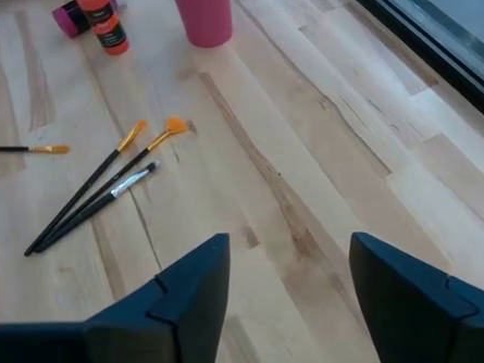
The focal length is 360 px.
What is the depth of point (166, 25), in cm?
46.5
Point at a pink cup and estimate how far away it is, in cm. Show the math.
Position in the image: (202, 28)
Edge pixels: (183, 22), (231, 22)
Size in pixels = 231 - 183 = 48 px
True size ≈ 5.7 cm
Depth = focal length · true size / size in pixels = 360 · 5.7 / 48 = 42.8 cm
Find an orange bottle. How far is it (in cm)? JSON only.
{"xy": [110, 29], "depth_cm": 41.4}
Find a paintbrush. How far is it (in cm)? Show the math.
Position in the image: (94, 209)
Edge pixels: (34, 250), (156, 163)
Size in pixels = √((156 - 34)² + (250 - 163)²) = 150 px
True size ≈ 13.4 cm
Depth = focal length · true size / size in pixels = 360 · 13.4 / 150 = 32.2 cm
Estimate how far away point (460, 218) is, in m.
0.32
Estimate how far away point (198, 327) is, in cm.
7.0
